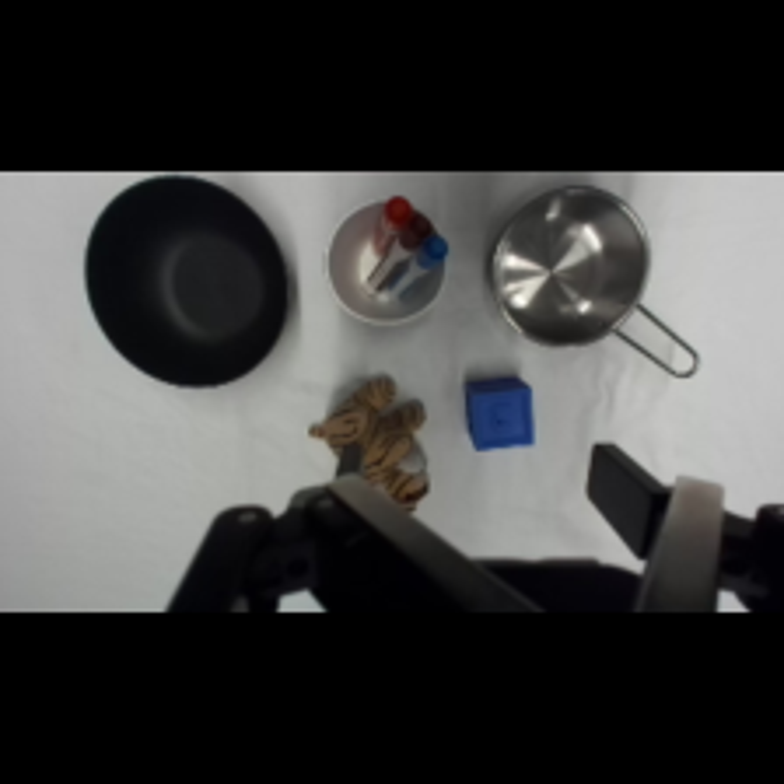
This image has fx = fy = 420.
The steel handled bowl at pixel x=572, y=264 — depth?
(1) 21cm
(2) 41cm
=> (2)
What's the minimum gripper opening that fits around the blue cube?
(1) 15cm
(2) 25cm
(3) 9cm
(4) 6cm
=> (4)
How much distance separates the camera from the black bowl at pixel x=187, y=281?
(1) 20cm
(2) 43cm
(3) 206cm
(4) 94cm
=> (2)
Camera-to-blue cube range?
(1) 142cm
(2) 75cm
(3) 268cm
(4) 40cm
=> (4)
